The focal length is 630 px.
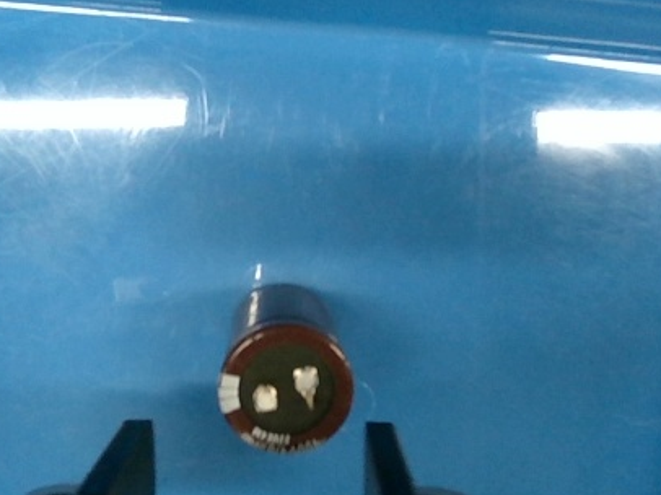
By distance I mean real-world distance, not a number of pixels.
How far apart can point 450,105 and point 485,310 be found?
2.41 inches

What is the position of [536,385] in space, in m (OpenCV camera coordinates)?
(0.062, 0.042, 0.196)

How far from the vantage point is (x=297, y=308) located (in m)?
0.157

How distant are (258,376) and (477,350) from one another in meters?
0.081

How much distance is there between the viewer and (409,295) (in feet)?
0.617

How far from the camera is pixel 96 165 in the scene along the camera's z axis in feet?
0.571

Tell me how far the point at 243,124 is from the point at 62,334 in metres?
0.080

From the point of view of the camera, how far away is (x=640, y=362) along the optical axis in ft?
0.648

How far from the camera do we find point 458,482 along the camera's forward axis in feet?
0.649

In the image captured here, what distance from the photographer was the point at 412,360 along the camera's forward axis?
0.626 ft

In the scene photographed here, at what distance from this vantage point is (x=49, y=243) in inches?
6.92

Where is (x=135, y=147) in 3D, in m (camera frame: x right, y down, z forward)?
(-0.055, -0.028, 0.174)

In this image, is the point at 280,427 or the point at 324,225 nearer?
the point at 280,427

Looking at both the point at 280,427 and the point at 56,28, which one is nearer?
the point at 280,427

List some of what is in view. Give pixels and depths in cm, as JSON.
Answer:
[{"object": "capacitor", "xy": [287, 385], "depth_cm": 13.9}, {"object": "blue tray", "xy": [13, 246], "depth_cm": 17.5}]

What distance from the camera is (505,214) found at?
18.7 centimetres

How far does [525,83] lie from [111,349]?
0.142m
